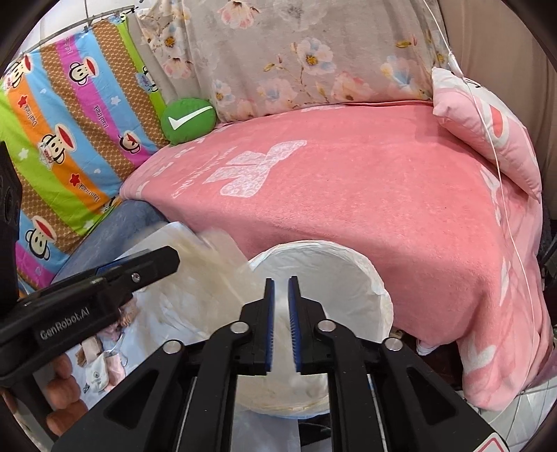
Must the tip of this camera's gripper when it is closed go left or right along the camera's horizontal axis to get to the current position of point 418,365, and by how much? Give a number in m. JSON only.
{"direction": "right", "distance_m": 0.046}

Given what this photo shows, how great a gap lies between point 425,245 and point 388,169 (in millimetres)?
189

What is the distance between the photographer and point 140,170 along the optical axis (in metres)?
0.978

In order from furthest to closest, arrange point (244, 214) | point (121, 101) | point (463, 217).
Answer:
1. point (121, 101)
2. point (244, 214)
3. point (463, 217)

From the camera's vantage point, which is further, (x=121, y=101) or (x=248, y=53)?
(x=121, y=101)

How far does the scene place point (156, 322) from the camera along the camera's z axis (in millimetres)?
316

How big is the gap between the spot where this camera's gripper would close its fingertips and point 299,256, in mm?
221

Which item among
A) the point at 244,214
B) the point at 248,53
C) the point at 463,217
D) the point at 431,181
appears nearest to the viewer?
the point at 463,217

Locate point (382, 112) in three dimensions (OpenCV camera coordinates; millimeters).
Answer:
(348, -411, 586)

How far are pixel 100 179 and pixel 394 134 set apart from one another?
1.302m

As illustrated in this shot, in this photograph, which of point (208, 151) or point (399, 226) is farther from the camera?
point (208, 151)

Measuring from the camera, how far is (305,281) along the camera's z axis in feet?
1.267

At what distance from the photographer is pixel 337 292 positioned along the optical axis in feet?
1.213

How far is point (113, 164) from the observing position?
86.7 cm

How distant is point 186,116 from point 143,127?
0.273 m

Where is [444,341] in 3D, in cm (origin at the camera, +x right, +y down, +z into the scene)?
(30.9, 20.4, 27.8)

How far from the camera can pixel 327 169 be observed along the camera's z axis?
429mm

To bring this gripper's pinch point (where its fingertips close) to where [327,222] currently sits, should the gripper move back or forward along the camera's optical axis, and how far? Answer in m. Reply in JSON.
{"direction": "forward", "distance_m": 0.195}

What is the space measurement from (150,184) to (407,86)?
107.1 cm

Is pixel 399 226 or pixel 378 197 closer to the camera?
pixel 399 226

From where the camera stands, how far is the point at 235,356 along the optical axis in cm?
6.7

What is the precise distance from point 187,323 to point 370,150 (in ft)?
1.660

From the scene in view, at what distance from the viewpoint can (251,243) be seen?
454 mm

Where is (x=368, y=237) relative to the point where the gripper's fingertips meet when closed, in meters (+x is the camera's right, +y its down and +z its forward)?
(0.123, -0.031, 0.157)

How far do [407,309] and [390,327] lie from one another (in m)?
0.134

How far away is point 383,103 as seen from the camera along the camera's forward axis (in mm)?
644

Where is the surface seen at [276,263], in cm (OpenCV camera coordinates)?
(-0.6, 4.8, 35.3)
